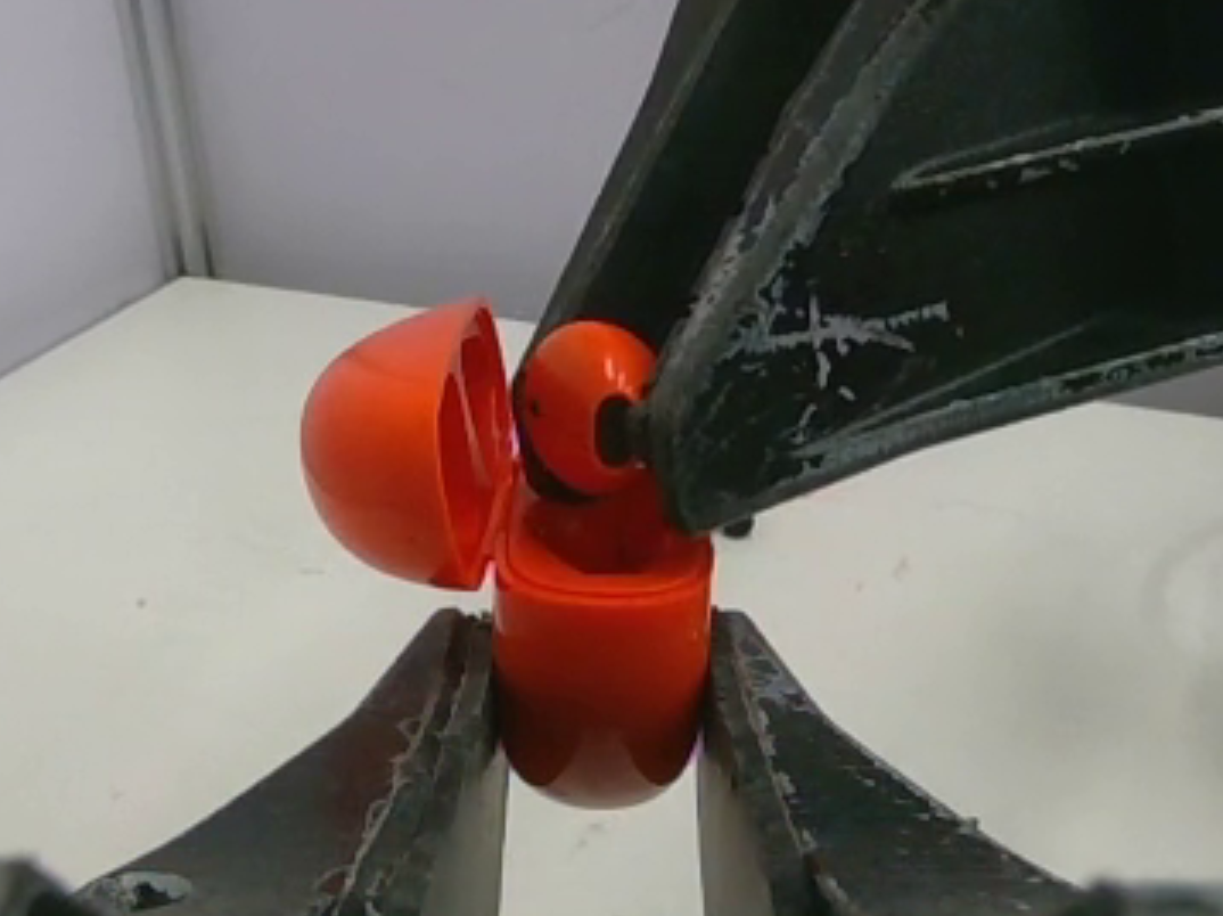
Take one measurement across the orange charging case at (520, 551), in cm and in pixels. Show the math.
Actual size ≈ 5.0 cm
Endpoints: (445, 309), (599, 805)
Size in the image = √((599 − 445)² + (805 − 309)²) = 519 px
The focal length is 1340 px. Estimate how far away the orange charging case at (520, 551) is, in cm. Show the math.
Distance from the camera = focal length × actual size / size in the image = 1340 × 5.0 / 519 = 12.9 cm
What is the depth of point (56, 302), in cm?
85.9
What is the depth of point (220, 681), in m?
0.532
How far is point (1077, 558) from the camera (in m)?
0.595
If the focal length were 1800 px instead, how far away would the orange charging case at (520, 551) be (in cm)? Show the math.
Distance from the camera = focal length × actual size / size in the image = 1800 × 5.0 / 519 = 17.3 cm
